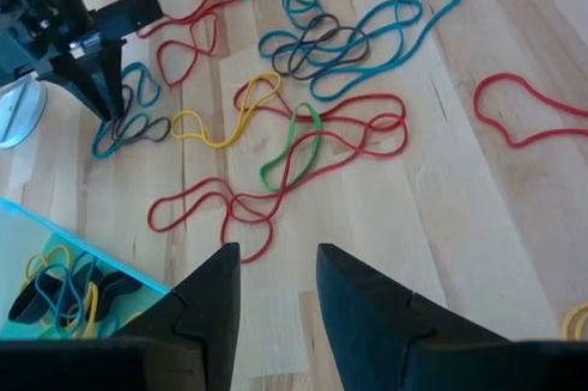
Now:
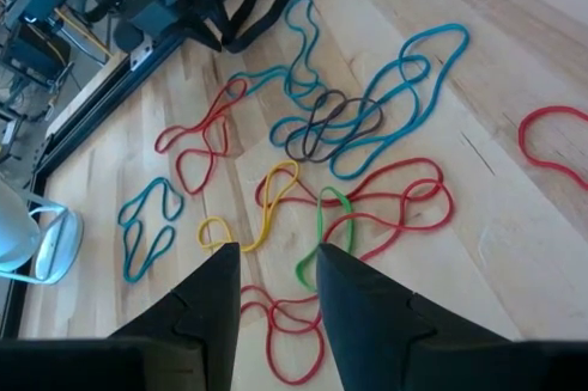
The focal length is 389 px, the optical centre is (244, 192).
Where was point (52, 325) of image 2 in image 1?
[4, 188]
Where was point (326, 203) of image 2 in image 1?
[299, 118]
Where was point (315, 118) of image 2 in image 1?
[306, 38]
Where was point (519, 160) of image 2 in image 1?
[469, 113]
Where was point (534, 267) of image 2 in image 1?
[454, 198]
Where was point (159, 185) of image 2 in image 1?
[137, 71]
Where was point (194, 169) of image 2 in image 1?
[176, 61]
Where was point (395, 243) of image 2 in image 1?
[351, 162]
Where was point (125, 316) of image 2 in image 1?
[85, 188]
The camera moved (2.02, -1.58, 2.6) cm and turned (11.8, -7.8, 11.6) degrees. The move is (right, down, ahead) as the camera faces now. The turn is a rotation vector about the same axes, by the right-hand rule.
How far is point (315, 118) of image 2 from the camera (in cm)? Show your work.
Match in image 1: (306, 38)
Lens distortion: small
Without the rotation = (306, 38) rotated by (-11.8, 7.8, -11.6) degrees = (332, 108)
Shift in x = 332 − 315 = 17 px
Pixels from centre = 332 − 244 = 88 px
Depth = (focal length × move right − pixels from centre × move ahead) ÷ shift = (389 × 2.02 − 88 × 2.6) ÷ 17 = (785.78 − 228.8) ÷ 17 = 556.98 ÷ 17 = 32.8 cm
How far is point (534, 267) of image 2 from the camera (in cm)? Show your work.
Match in image 1: (454, 198)
Lens distortion: small
Without the rotation = (454, 198) rotated by (-11.8, 7.8, -11.6) degrees = (537, 230)
Shift in y = 230 − 267 = -37 px
Pixels from centre = 230 − 192 = 38 px
Depth = (focal length × move down − pixels from centre × move ahead) ÷ shift = (389 × (-1.58) − 38 × 2.6) ÷ (-37) = (-614.62 − 98.8) ÷ (-37) = -713.42 ÷ (-37) = 19.3 cm
